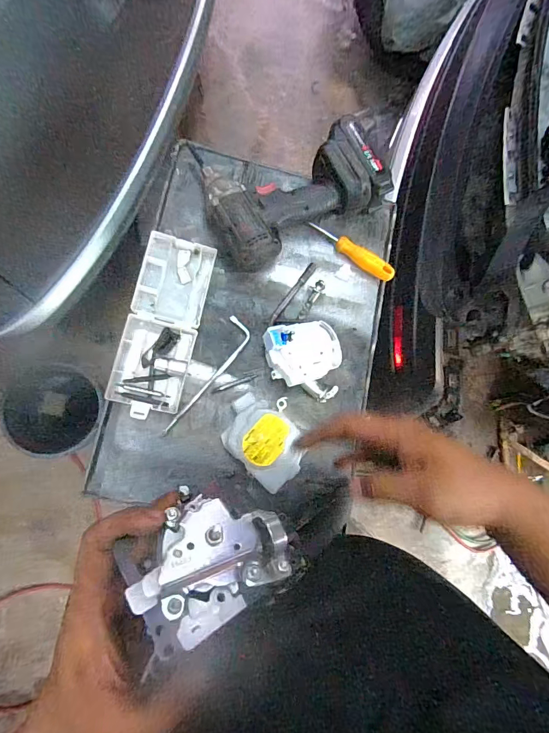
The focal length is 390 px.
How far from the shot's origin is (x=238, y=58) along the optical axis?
1.640 meters

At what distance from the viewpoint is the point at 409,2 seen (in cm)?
134.4

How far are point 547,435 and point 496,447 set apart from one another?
172 millimetres

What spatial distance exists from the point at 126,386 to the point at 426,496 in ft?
1.148

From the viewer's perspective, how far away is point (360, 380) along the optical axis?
1.736 feet

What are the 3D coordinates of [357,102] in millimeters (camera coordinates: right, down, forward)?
(344, -1098, 1628)

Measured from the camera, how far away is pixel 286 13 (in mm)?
1617

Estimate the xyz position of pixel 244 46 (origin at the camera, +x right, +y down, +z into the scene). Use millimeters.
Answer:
(-125, -1340, 1638)

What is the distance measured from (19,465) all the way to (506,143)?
1.654 metres

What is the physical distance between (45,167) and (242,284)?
76.1 centimetres

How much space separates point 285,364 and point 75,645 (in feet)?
1.071

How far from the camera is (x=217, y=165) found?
0.537m

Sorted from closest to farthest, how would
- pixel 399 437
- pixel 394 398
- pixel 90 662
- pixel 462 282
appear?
pixel 90 662, pixel 399 437, pixel 462 282, pixel 394 398

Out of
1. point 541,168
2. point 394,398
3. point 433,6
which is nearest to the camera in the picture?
point 541,168

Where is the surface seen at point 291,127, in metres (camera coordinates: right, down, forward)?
(0.071, -0.989, 1.620)

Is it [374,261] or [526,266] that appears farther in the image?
[526,266]

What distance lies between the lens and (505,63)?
97.5 cm

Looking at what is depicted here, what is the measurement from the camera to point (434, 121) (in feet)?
3.415

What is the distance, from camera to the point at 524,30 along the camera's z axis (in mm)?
942

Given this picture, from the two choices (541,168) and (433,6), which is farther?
(433,6)

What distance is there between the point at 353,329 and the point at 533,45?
3.119 ft

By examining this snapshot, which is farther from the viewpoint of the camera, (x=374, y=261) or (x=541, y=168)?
(x=541, y=168)

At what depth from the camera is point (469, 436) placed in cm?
150.9
